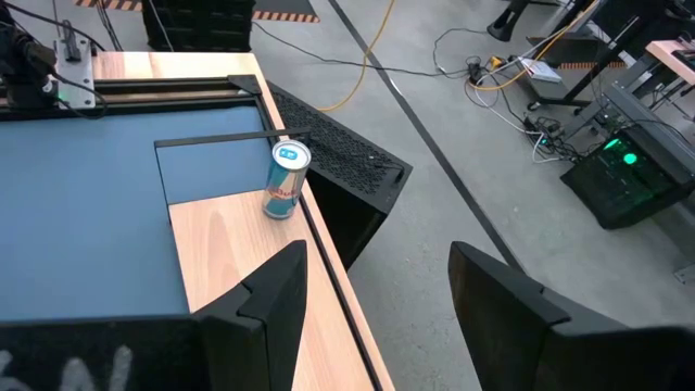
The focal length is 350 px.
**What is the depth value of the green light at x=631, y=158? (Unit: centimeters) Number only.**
211.5

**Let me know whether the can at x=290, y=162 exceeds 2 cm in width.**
yep

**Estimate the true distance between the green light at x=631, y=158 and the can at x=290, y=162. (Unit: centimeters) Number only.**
243.2

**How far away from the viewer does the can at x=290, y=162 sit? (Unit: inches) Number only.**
18.5

